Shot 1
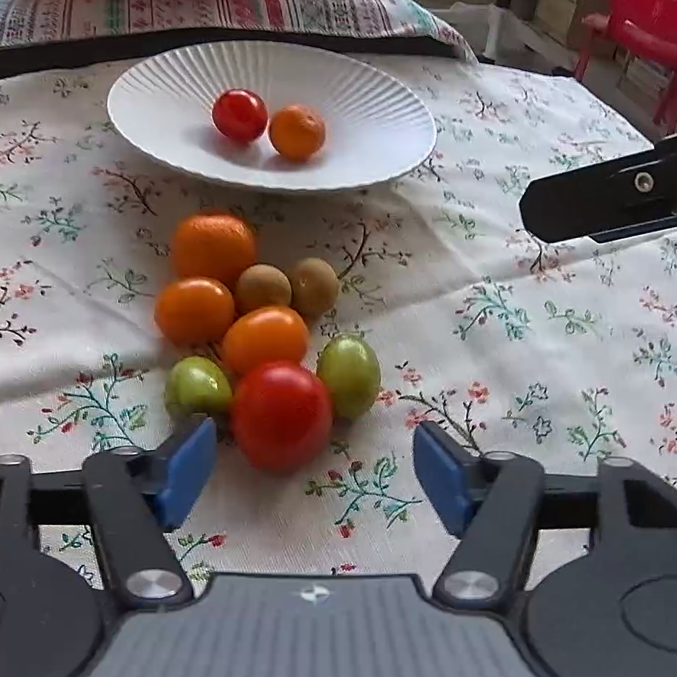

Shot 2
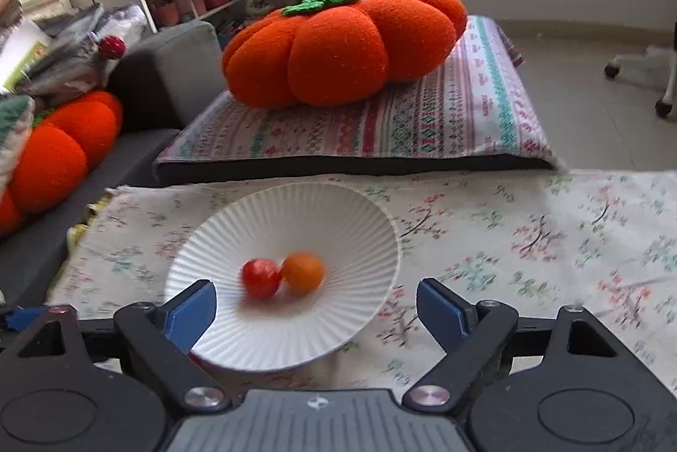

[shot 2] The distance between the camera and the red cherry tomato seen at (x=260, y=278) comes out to 12.6 inches.
